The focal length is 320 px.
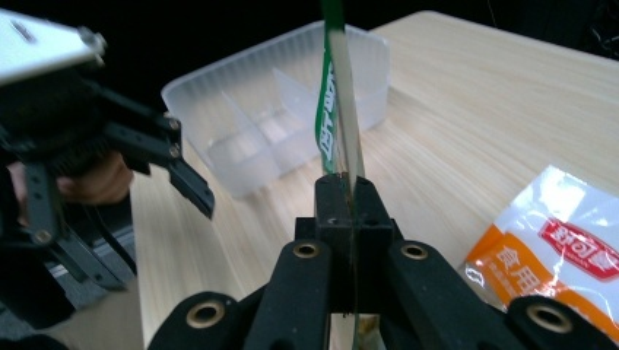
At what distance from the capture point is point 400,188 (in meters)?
0.313

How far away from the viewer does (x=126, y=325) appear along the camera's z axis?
0.356m

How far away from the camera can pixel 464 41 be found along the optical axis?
19.92 inches

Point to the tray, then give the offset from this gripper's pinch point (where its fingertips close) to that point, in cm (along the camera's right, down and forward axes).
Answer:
[285, 110], offset (-4.3, -9.9, 34.0)

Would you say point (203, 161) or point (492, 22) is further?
point (492, 22)

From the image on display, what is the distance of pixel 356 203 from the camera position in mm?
84

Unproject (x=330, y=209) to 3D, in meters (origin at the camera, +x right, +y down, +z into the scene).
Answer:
(0.006, 0.009, 0.084)

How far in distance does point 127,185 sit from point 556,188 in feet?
1.035

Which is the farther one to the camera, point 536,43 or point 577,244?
point 536,43

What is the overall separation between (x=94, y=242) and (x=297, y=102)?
119.8 cm

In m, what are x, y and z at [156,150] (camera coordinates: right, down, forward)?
(-0.100, -0.016, 0.207)

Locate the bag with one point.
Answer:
(337, 95)

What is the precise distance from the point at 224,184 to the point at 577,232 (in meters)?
0.285

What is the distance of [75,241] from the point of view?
17.0 centimetres

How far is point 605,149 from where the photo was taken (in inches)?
11.82

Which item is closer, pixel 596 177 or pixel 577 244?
pixel 577 244

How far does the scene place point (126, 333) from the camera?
0.351 metres

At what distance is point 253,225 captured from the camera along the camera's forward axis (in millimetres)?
316

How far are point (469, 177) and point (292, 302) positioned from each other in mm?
298
